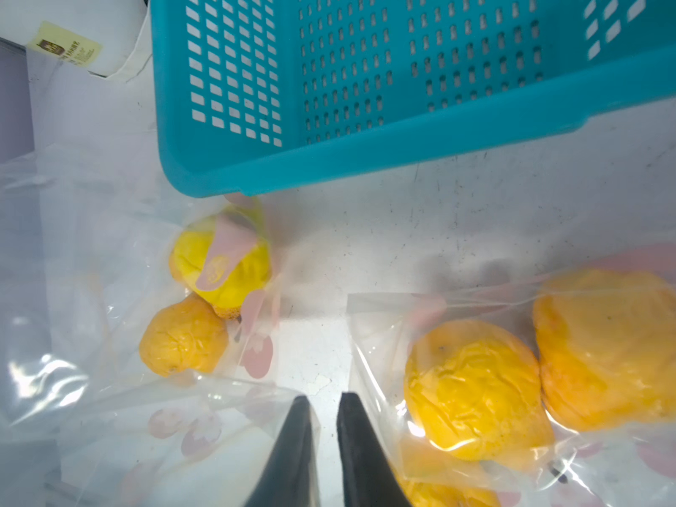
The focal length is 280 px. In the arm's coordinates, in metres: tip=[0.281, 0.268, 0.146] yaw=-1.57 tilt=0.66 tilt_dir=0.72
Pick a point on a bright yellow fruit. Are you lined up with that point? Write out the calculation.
Bright yellow fruit: at (638, 352)
Going straight down, the gripper lands at: (408, 323)
Gap right in the image ≈ 0.102 m
Gap up in the image ≈ 0.013 m, ignoring height (the point only appears below the landing spot because of the viewpoint)
Image right, in the arm's axes = (cos(yaw), sin(yaw)) = (cos(-1.57), sin(-1.57)) = (0.001, -1.000)
Image up, in the arm's axes = (-sin(yaw), cos(yaw)) = (1.000, 0.001)
Move = gap right × image right + gap up × image up = 0.102 × (0.001, -1.000) + 0.013 × (1.000, 0.001) = (0.013, -0.102) m
Target = tip + move = (0.281, 0.268) + (0.013, -0.102) = (0.294, 0.166) m
Distance to move = √(0.013² + (-0.102)²) = 0.103 m
Lined up (within 0.02 m)? 0.103 ≥ 0.02, so no
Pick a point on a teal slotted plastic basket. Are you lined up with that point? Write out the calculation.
Teal slotted plastic basket: at (303, 92)
Going straight down, the gripper lands at: (408, 323)
Gap right in the image ≈ -0.089 m
Gap up in the image ≈ 0.182 m
Image right, in the arm's axes = (cos(yaw), sin(yaw)) = (cos(-1.57), sin(-1.57)) = (0.001, -1.000)
Image up, in the arm's axes = (-sin(yaw), cos(yaw)) = (1.000, 0.001)
Move = gap right × image right + gap up × image up = -0.089 × (0.001, -1.000) + 0.182 × (1.000, 0.001) = (0.182, 0.089) m
Target = tip + move = (0.281, 0.268) + (0.182, 0.089) = (0.463, 0.357) m
Distance to move = √(0.182² + 0.089²) = 0.203 m
Lined up (within 0.02 m)? 0.203 ≥ 0.02, so no
